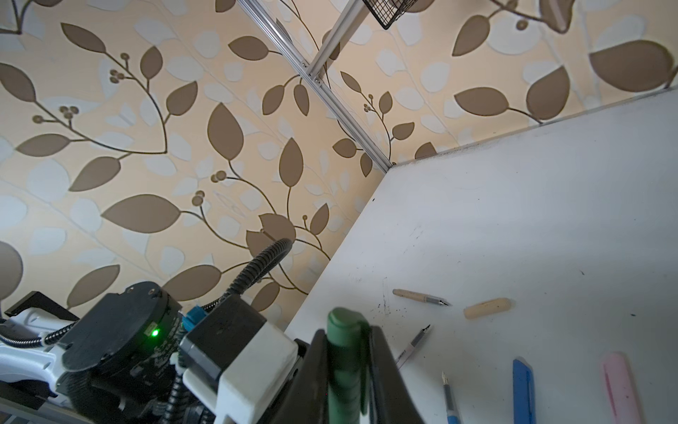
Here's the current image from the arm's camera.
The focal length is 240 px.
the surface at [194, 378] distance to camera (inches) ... 4.7
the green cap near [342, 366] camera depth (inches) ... 3.2
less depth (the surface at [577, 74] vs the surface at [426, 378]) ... surface at [426, 378]
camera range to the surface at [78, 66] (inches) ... 22.1
